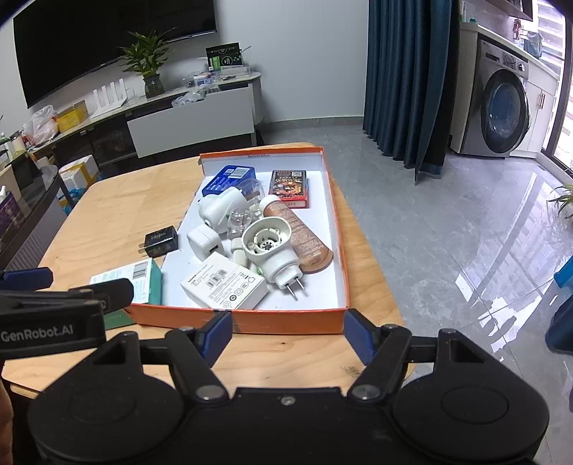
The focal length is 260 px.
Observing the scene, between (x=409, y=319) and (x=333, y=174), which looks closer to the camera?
(x=409, y=319)

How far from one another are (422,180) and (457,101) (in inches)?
27.56

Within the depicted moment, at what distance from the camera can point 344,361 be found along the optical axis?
22.6 centimetres

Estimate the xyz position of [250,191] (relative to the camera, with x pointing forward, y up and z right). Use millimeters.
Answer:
(364, 84, -53)

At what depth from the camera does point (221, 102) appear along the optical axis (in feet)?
3.422

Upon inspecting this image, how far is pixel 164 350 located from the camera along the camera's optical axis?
8.0 centimetres

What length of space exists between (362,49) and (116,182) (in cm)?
160.8

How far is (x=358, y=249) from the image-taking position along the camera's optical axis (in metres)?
0.320

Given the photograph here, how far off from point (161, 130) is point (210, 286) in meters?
1.124

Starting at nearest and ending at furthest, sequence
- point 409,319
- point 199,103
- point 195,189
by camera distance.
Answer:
point 195,189 < point 409,319 < point 199,103

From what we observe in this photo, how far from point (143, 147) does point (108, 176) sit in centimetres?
48.5

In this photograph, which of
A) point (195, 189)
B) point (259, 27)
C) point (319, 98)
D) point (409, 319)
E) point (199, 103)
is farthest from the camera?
point (319, 98)

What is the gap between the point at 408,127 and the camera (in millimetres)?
1160

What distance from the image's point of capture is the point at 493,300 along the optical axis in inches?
27.12

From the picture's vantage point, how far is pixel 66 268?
33.3 cm

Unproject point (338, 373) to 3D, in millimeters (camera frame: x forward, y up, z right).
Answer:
(219, -110, 45)

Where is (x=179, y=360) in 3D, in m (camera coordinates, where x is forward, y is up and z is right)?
(0.070, -0.033, -0.032)

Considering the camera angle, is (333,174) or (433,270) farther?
(333,174)

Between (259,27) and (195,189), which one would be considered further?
(259,27)

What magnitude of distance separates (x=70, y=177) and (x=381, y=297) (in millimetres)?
1370

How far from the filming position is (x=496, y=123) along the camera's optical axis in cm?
104.6

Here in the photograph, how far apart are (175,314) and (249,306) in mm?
75

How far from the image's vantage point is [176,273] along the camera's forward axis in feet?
1.037
